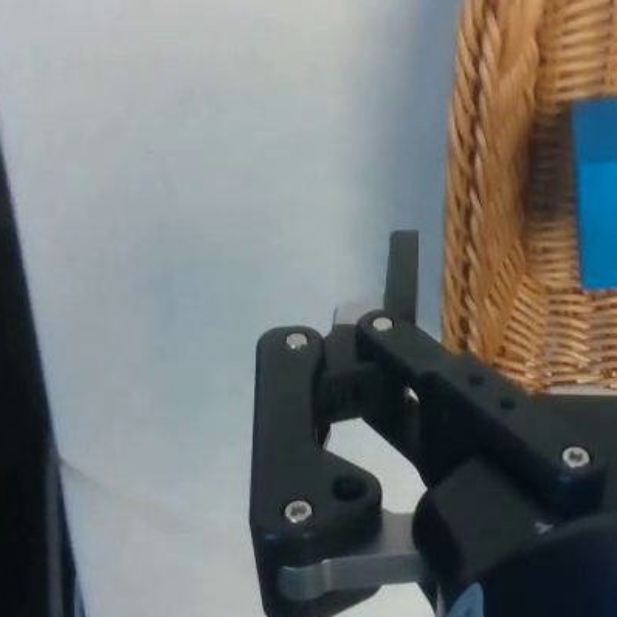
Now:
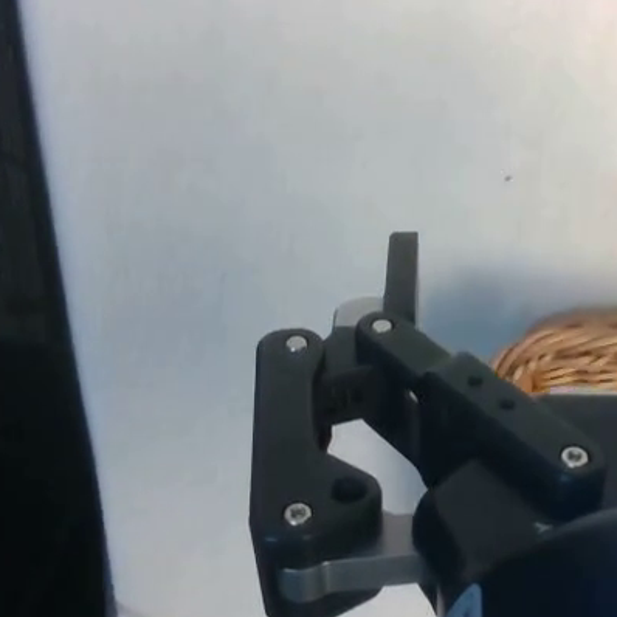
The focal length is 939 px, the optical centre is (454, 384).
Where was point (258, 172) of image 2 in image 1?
out of view
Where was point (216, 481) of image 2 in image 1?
[156, 215]
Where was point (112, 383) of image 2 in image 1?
[23, 65]
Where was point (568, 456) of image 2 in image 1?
moved
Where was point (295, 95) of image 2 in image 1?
out of view
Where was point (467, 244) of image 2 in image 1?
out of view
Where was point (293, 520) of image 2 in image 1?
moved
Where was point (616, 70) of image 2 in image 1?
out of view
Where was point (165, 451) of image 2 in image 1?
[92, 170]
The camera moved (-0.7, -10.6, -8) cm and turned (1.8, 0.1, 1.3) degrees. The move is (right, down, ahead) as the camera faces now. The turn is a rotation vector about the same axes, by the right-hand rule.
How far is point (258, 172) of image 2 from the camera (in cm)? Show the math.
Match in image 1: out of view, so can't triangulate
Depth by eye ≈ 37.3 cm
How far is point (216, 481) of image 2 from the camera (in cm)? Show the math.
Match in image 1: (156, 215)
Lens distortion: small
Without the rotation = (156, 215) rotated by (-1.8, -0.1, -1.3) degrees = (152, 252)
Shift in y = 252 - 481 = -229 px
Pixels from centre = 252 - 384 = -132 px
Depth = (focal length · move down - pixels from centre · move ahead) / shift = (939 · (-10.6) - (-132) · (-8)) / (-229) = (-9953.4 - 1056) / (-229) = -11009.4 / (-229) = 48.1 cm
